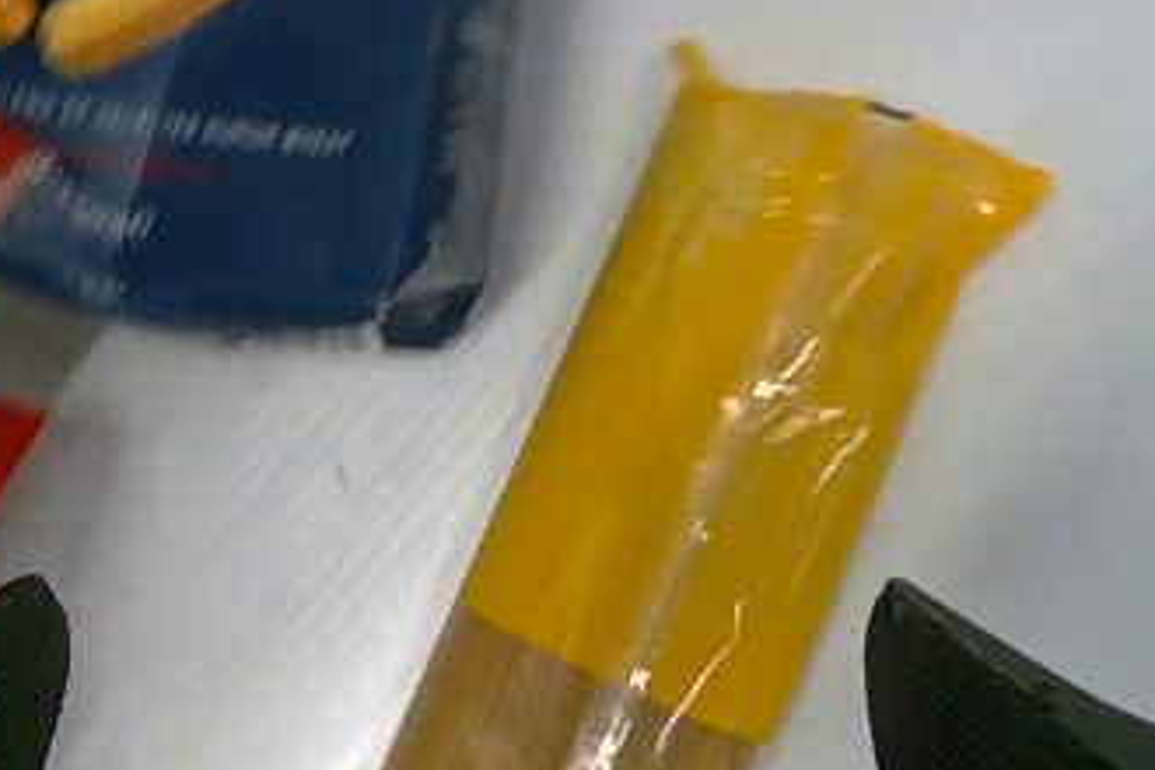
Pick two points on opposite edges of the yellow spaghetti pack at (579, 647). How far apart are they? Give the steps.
Actual size ≈ 8.0 cm
Edge pixels: (458, 595), (773, 731)
Apparent size = √((773 - 458)² + (731 - 595)²) = 343 px
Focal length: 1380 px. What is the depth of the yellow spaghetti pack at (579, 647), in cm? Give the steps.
Distance from the camera = focal length · actual size / apparent size = 1380 · 8.0 / 343 = 32.2 cm
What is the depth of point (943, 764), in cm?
12.3
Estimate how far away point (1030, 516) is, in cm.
32.2
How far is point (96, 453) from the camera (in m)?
0.374
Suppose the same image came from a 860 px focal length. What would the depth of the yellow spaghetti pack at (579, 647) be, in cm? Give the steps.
Distance from the camera = focal length · actual size / apparent size = 860 · 8.0 / 343 = 20.1 cm
